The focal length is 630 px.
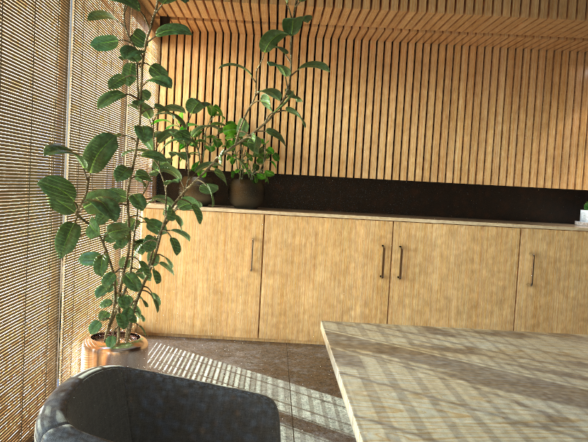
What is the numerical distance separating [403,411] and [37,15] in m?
2.68

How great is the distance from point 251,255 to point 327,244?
2.44 feet

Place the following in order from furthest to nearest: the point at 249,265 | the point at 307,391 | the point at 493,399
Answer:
the point at 249,265 → the point at 307,391 → the point at 493,399

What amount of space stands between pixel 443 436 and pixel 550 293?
504 centimetres

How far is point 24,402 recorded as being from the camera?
327 centimetres

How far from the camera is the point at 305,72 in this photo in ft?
22.1

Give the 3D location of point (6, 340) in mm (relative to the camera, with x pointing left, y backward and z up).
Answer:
(1395, -3004, -582)

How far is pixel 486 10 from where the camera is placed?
543 centimetres

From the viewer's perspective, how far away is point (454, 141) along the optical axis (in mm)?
6629

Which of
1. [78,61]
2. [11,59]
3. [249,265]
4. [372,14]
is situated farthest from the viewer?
[249,265]

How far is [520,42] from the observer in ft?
20.8

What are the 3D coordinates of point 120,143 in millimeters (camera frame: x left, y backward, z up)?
(1400, -5005, 622)

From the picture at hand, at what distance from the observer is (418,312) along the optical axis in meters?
6.10

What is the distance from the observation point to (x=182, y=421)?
1999mm

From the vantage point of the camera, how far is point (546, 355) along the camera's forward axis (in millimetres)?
2434

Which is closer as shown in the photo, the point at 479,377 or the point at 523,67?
the point at 479,377

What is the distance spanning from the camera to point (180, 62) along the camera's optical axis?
6492 mm

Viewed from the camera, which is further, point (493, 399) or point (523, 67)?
point (523, 67)

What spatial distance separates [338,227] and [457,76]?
2.09 m

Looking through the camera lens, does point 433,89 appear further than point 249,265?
Yes

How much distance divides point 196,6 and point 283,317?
9.81 ft

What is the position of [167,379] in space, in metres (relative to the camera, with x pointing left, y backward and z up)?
(0.40, -2.00, -0.51)

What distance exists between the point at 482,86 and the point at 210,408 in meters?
5.50
